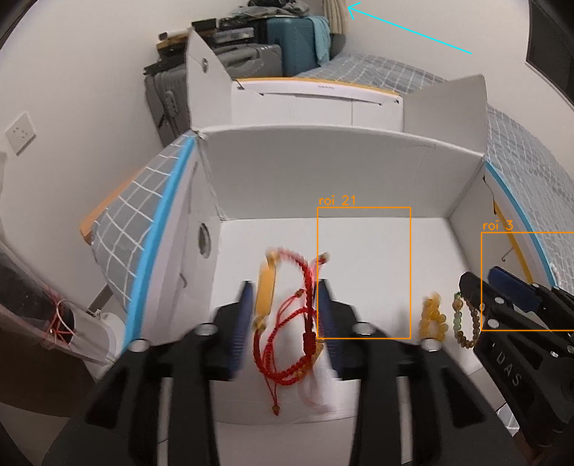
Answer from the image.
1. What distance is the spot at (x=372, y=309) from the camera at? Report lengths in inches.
Approximately 8.1 inches.
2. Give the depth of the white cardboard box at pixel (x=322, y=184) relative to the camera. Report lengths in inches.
Approximately 9.1 inches.
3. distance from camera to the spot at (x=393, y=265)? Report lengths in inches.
Approximately 9.3 inches.
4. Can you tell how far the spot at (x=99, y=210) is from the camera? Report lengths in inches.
Approximately 13.8 inches.
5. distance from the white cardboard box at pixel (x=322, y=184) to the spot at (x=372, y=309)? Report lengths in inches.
Approximately 5.4 inches.
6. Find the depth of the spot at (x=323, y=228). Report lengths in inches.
Approximately 10.4 inches.
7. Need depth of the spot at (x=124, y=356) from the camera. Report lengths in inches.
Approximately 2.1 inches.
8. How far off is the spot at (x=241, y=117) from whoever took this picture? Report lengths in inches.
Approximately 14.6 inches.
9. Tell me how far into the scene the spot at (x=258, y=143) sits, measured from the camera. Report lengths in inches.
Approximately 7.4 inches.
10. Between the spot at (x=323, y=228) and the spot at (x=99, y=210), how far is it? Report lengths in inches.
Approximately 17.5 inches.
